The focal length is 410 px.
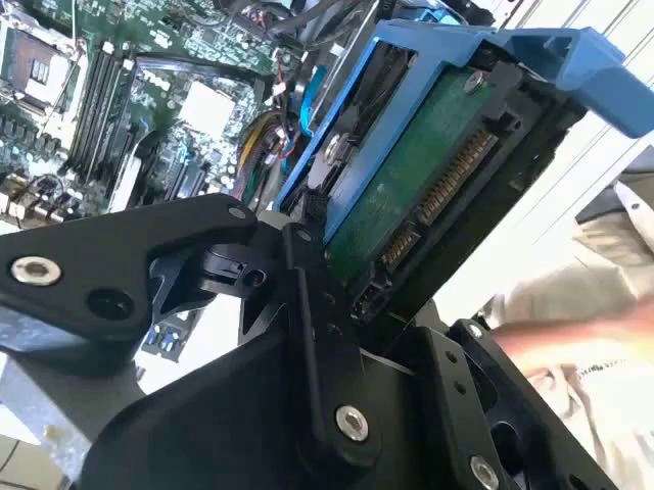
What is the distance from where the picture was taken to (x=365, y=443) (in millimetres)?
62

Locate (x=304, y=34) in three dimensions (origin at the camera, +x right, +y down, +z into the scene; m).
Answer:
(-0.021, -0.204, 0.390)

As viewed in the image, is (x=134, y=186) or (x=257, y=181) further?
(x=257, y=181)

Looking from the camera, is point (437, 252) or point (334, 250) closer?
point (437, 252)

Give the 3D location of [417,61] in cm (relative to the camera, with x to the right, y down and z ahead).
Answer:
(2.8, -5.6, 12.4)

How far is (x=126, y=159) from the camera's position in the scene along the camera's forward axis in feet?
1.196

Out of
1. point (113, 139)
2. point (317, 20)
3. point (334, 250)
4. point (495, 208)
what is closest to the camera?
point (495, 208)

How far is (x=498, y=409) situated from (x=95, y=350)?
0.093 m

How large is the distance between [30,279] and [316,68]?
31.0 cm

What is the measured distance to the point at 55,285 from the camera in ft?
0.206

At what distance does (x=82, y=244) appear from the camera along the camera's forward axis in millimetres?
72

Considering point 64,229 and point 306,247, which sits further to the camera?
point 306,247

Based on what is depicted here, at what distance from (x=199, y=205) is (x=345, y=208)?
4.8cm

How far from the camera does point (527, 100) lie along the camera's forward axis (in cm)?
8.6

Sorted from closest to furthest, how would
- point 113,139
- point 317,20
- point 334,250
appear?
point 334,250 → point 317,20 → point 113,139

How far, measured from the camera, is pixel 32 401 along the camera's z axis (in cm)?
6.0

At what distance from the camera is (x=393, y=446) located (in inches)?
2.98

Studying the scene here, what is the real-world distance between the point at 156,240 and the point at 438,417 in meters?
0.067

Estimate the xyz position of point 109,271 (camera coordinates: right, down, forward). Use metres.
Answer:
(-0.038, 0.005, 0.070)

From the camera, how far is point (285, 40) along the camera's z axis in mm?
386

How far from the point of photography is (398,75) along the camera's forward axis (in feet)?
0.447

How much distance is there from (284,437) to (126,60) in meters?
0.410

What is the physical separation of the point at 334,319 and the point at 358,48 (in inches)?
9.38
